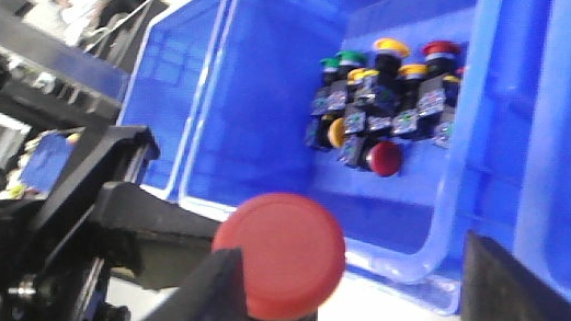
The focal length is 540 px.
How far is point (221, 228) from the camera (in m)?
0.161
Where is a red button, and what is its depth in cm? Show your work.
Location: (290, 240)
Edge pixels: (254, 198), (316, 308)
Apparent size = sqrt((316 - 254)^2 + (308 - 198)^2) = 126 px
True size ≈ 3.8 cm
Distance from the camera = focal length * true size / apparent size = 540 * 3.8 / 126 = 16.3 cm
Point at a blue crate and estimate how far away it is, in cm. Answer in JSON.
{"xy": [178, 53], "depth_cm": 109.5}
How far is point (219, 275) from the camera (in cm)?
9.8
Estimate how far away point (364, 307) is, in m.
0.534
